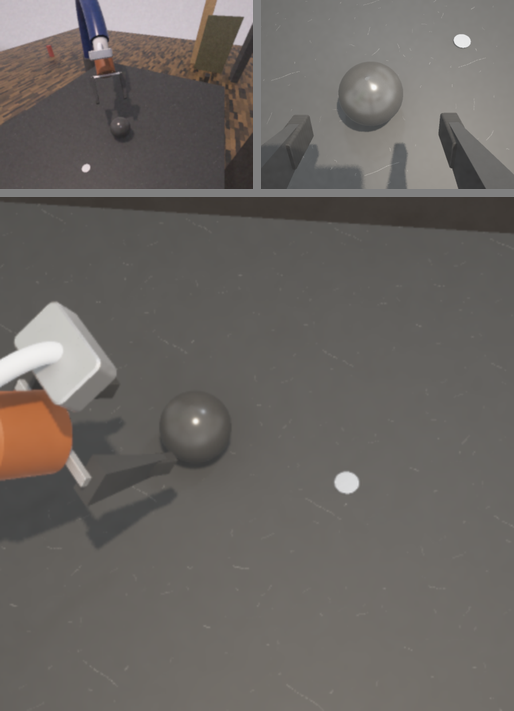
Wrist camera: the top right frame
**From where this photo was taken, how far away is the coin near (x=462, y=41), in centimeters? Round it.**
27 cm

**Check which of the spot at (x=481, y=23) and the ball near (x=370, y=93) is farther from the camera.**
the spot at (x=481, y=23)

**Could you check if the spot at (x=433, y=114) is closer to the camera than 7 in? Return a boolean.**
false

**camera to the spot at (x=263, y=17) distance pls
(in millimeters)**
311 mm

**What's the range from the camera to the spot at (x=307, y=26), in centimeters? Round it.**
30 cm

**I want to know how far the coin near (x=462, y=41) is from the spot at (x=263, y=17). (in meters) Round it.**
0.29 m

